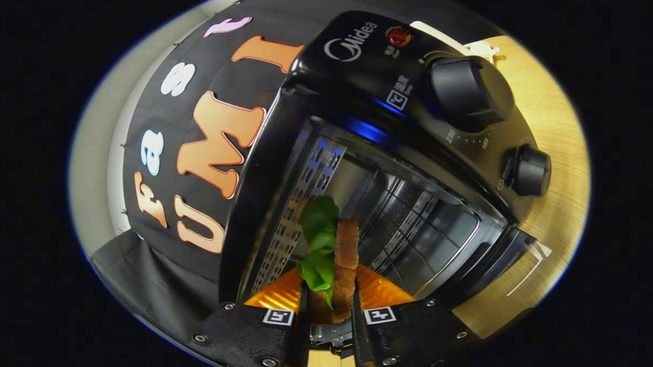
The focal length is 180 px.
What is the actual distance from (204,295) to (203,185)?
26.95 inches

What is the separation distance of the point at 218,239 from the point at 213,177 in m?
0.303

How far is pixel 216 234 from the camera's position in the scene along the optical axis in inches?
23.66

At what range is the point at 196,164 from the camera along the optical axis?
509mm

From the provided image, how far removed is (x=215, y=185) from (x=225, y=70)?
0.472 m

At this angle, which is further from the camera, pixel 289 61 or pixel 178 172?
pixel 178 172

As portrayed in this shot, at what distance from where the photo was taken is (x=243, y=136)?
1.598 feet

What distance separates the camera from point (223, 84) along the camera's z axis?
431mm

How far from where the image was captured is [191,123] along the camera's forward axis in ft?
1.530

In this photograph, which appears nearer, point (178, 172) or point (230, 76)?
point (230, 76)

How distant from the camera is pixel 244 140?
49.2 centimetres

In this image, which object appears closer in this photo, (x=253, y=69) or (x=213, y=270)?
(x=253, y=69)

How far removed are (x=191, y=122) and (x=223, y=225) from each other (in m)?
0.456

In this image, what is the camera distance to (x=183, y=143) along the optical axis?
48.6 cm

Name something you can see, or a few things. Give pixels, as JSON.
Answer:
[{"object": "perforated wall", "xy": [294, 204]}, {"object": "toaster oven", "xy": [365, 166]}, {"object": "sandwich", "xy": [345, 259]}]

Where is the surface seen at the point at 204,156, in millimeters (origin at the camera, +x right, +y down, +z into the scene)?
(-414, -110, 502)

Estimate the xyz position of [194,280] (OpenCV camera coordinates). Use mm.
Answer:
(-703, 579, 610)

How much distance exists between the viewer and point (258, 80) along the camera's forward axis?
0.436m
